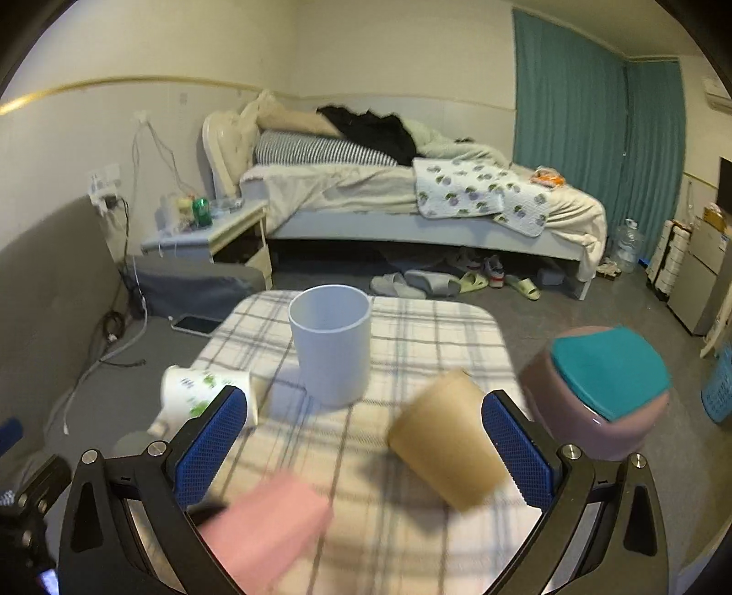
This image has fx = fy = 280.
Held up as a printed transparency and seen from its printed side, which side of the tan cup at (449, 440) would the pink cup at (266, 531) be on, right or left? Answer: Left.
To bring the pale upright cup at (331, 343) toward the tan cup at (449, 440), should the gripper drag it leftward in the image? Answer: No.
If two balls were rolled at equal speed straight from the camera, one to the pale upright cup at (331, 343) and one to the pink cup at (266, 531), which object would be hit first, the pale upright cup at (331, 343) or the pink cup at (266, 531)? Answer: The pink cup.
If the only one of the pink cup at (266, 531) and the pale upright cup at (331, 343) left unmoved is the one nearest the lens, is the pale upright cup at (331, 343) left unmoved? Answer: No.
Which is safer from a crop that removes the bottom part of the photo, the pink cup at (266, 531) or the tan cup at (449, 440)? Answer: The tan cup.
